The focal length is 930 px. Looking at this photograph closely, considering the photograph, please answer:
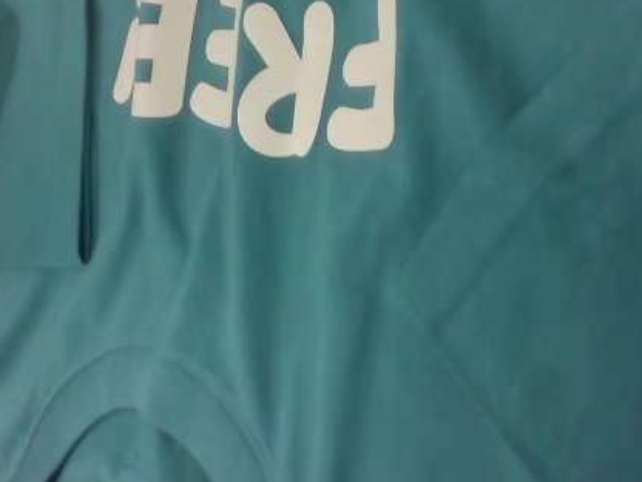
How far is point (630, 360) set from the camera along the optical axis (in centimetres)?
21.5

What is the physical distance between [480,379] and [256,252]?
0.304 feet

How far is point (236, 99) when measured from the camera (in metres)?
0.317

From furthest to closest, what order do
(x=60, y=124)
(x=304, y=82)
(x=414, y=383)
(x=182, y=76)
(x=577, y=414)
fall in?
(x=60, y=124), (x=182, y=76), (x=304, y=82), (x=414, y=383), (x=577, y=414)

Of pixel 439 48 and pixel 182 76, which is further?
pixel 182 76

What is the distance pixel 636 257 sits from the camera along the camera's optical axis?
216 millimetres

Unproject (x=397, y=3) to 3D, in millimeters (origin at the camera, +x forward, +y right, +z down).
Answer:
(271, 22, -69)

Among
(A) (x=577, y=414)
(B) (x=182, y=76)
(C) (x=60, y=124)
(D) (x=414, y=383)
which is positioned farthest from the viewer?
(C) (x=60, y=124)

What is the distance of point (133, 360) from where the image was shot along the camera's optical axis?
34.8 centimetres

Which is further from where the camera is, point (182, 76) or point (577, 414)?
point (182, 76)

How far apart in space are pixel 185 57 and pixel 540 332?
0.562 ft

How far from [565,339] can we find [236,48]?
0.155 meters

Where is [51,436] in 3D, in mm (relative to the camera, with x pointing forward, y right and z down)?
(384, -110, 79)

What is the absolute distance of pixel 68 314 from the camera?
0.384m

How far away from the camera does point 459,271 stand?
0.250 meters

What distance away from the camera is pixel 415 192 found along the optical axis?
0.857ft

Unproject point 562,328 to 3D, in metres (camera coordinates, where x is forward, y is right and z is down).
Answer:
(0.227, 0.058, 0.021)

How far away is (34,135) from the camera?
0.415 metres

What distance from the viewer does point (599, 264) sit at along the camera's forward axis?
0.729ft

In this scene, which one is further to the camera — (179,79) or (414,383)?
(179,79)

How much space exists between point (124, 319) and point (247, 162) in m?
0.087

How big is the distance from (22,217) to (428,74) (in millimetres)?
226

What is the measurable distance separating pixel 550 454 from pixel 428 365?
0.041m
